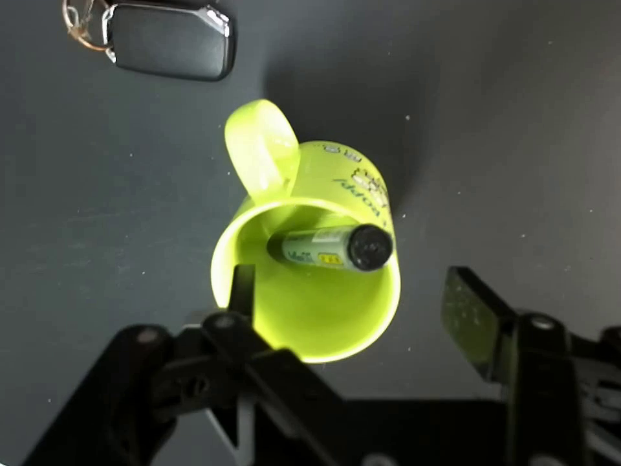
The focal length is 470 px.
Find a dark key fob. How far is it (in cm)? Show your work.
Position in the image: (167, 41)
Opposite edges: (103, 37), (234, 44)
Size in pixels = √((234 − 103)² + (44 − 37)²) = 131 px
True size ≈ 7.4 cm
Distance from the camera = focal length × true size ÷ size in pixels = 470 × 7.4 ÷ 131 = 26.5 cm
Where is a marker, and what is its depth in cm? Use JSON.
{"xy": [348, 248], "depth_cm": 18.3}
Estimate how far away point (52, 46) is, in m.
0.29
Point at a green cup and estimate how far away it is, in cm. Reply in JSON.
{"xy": [314, 183], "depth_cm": 21.1}
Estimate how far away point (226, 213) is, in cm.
31.6
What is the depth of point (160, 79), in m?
0.28
